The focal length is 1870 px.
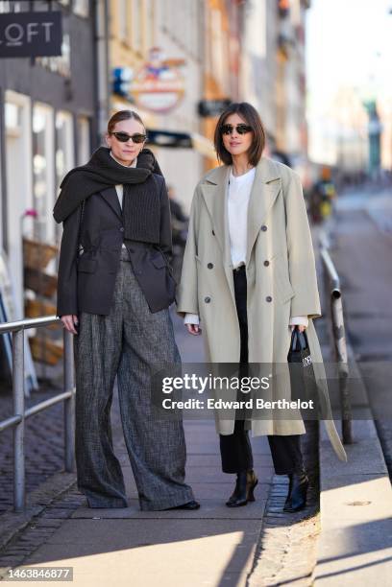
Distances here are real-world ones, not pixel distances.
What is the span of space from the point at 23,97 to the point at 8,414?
33.6 ft

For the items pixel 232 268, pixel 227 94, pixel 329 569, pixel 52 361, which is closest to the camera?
pixel 329 569

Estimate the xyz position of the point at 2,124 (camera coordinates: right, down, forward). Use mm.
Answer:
(-1798, -1575, 17372)

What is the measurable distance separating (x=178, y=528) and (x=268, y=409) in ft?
2.11

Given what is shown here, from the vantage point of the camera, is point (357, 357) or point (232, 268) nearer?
point (232, 268)

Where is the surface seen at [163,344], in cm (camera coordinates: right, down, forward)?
(-14, 23, 823)

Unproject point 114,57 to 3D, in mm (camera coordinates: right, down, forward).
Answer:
(-1311, -3824, 30209)

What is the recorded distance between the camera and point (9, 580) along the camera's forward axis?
6.64 meters

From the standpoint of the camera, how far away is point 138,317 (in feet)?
26.7

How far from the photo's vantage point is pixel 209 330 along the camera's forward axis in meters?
7.94

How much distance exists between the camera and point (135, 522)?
801 centimetres

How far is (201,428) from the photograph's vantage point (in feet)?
39.4

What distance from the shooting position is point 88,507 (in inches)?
333

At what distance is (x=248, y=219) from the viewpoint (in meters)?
7.94

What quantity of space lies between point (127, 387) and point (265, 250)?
3.05 ft

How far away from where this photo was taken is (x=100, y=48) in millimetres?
25234

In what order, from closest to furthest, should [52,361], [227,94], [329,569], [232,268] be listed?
1. [329,569]
2. [232,268]
3. [52,361]
4. [227,94]

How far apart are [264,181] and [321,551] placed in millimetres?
1757

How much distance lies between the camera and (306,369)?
8.09 meters

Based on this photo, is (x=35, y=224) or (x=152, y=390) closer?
(x=152, y=390)

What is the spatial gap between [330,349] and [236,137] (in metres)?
7.88

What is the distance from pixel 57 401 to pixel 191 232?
1693 millimetres
